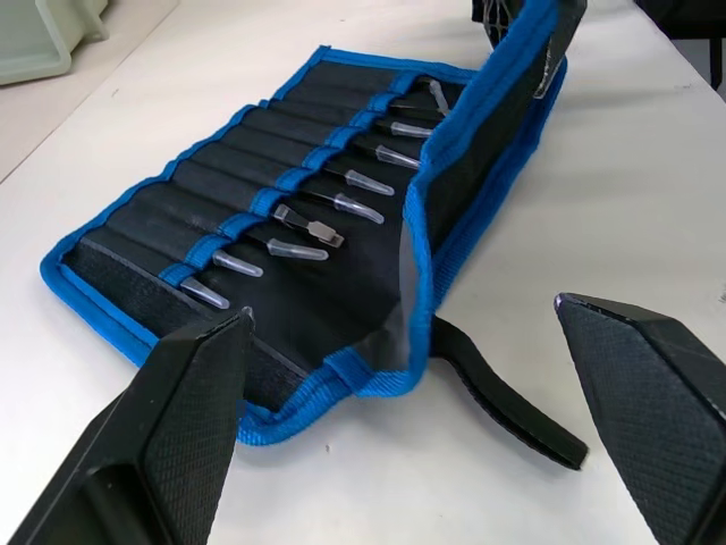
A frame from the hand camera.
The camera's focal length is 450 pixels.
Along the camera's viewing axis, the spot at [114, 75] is 32.8cm out.
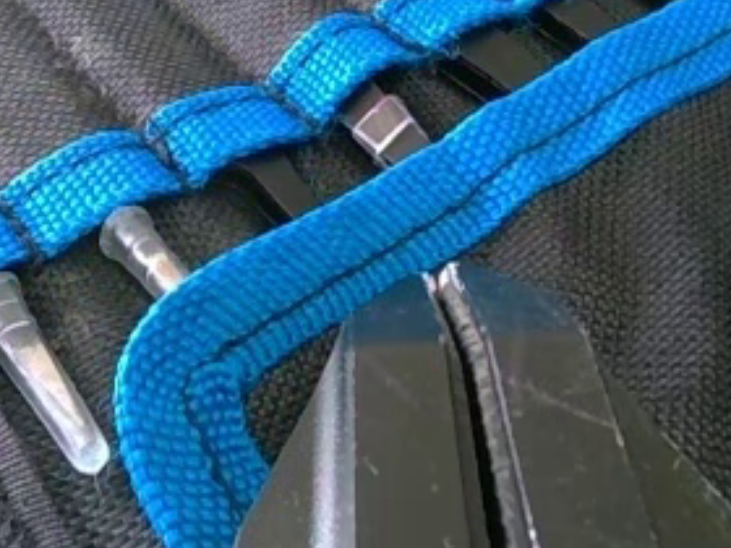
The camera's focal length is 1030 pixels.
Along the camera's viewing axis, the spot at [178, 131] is 12.0cm out.
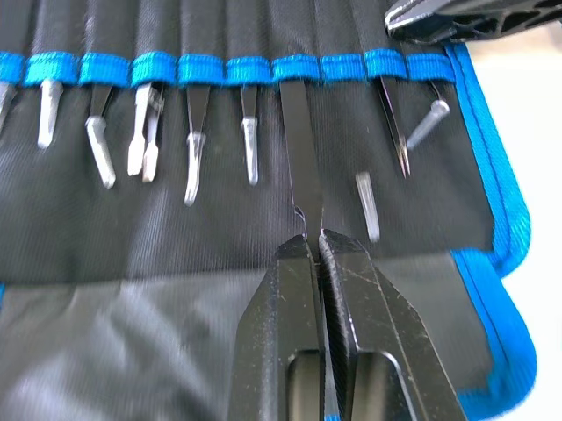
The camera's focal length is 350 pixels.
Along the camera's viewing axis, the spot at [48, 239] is 11.1cm out.
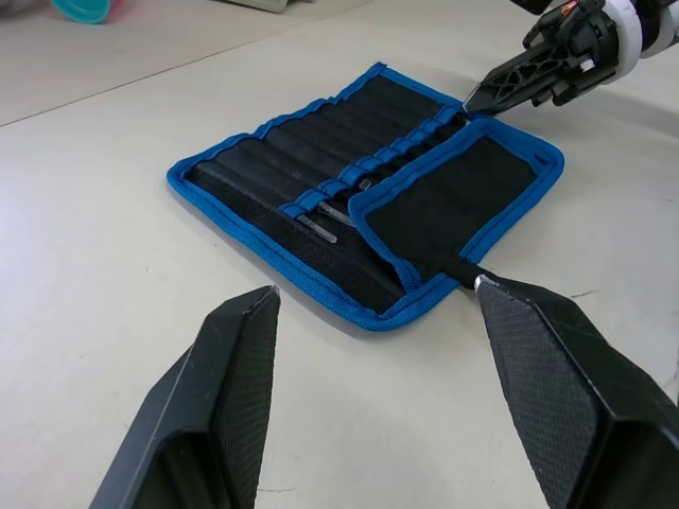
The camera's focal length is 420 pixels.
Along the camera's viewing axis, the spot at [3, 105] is 26.8cm out.
